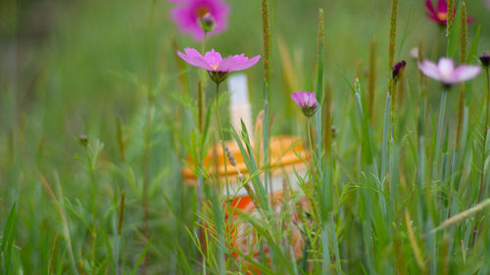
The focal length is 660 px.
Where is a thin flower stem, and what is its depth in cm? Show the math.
Pixel: (93, 202)
Edges: (87, 146), (94, 263)
Size in the image = √((94 - 87)² + (263 - 146)²) = 117 px
Actual size ≈ 11.6 cm
Depth = focal length × actual size / size in the image = 660 × 11.6 / 117 = 65.4 cm
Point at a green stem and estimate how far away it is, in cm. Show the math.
Pixel: (221, 141)
Edges: (216, 84), (227, 201)
Size in the image = √((227 - 216)² + (201 - 84)²) = 118 px
Actual size ≈ 10.1 cm
Depth = focal length × actual size / size in the image = 660 × 10.1 / 118 = 56.5 cm
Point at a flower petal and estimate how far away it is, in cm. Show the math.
Pixel: (193, 58)
Edges: (177, 51), (209, 67)
Size in the image = √((209 - 177)² + (67 - 51)²) = 36 px
Actual size ≈ 2.8 cm
Depth = focal length × actual size / size in the image = 660 × 2.8 / 36 = 51.3 cm
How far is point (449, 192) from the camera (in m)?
0.607
